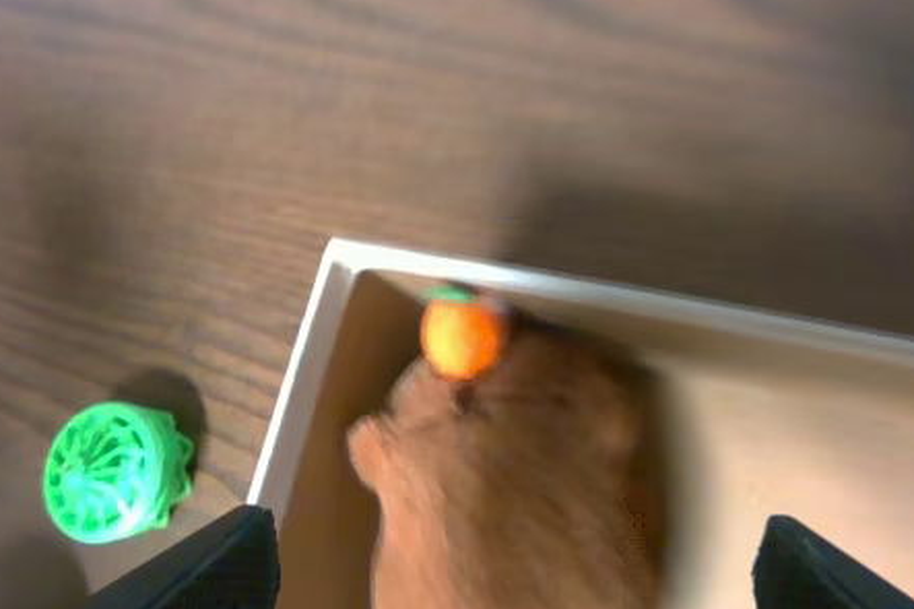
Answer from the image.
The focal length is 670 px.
1. From the fingertips, how would one move along the gripper's axes to arrive at the brown plush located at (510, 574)? Give it in metres. Answer in JSON. Count right and down and forward as positive.
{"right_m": 0.001, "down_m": 0.038, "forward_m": 0.036}
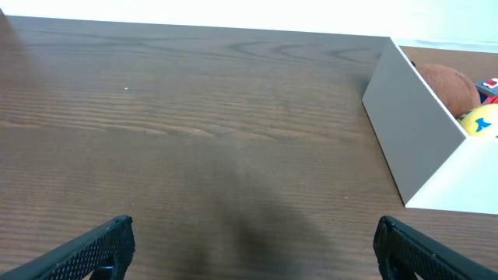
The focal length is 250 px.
2. From the fingertips, how would one move along the gripper's axes to arrive at the brown plush? Give it in metres. Answer in JSON. Positive means right and down and forward.
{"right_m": 0.214, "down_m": -0.006, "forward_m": 0.190}
